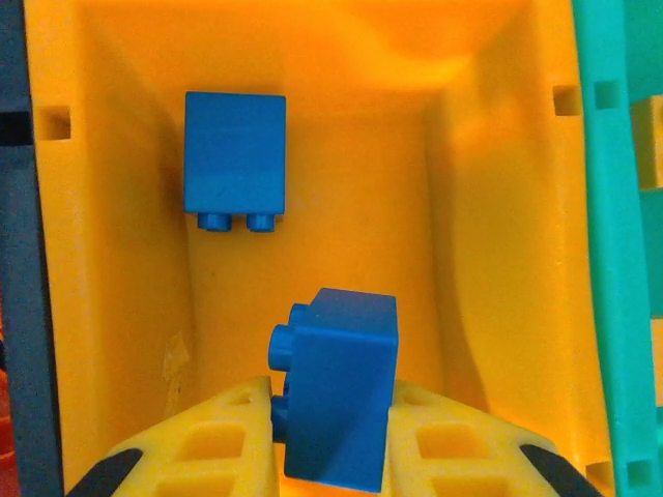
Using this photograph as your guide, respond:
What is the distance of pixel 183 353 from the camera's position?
5.40 inches

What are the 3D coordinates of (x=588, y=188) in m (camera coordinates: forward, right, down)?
(0.094, 0.062, -0.014)

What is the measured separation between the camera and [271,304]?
0.161 metres

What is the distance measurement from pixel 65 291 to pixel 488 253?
0.362 ft

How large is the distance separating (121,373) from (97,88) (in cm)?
6.3

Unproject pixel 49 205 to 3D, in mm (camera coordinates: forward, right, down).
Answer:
(81, -56, -9)

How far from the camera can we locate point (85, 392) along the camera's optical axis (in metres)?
0.082

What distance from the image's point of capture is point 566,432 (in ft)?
0.315

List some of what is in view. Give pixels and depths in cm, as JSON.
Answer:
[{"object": "yellow bin", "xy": [104, 312], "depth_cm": 8.5}, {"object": "blue brick", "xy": [337, 399], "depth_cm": 7.4}]

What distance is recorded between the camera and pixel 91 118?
0.278 feet

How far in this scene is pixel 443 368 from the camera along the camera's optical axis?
167 mm

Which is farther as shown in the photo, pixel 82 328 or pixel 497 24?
pixel 497 24

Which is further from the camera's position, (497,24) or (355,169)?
(355,169)

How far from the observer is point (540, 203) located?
98 mm

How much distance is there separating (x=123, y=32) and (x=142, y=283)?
60 mm

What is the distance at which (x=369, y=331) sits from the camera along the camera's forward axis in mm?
74

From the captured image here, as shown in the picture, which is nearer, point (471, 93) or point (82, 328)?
point (82, 328)

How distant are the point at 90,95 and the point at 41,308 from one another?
4.5 centimetres
